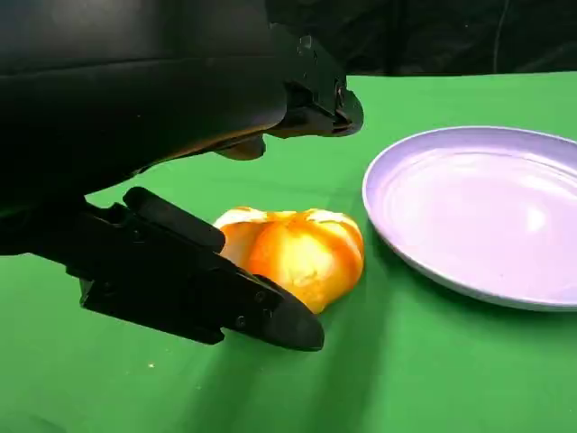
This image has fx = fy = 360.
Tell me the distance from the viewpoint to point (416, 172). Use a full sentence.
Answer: Along the camera's viewing axis, point (416, 172) is 12.1 inches out.
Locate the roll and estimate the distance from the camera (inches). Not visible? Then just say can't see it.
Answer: (297, 253), 7.6 inches
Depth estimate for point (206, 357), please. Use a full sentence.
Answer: The estimated depth of point (206, 357) from the camera is 7.8 inches.
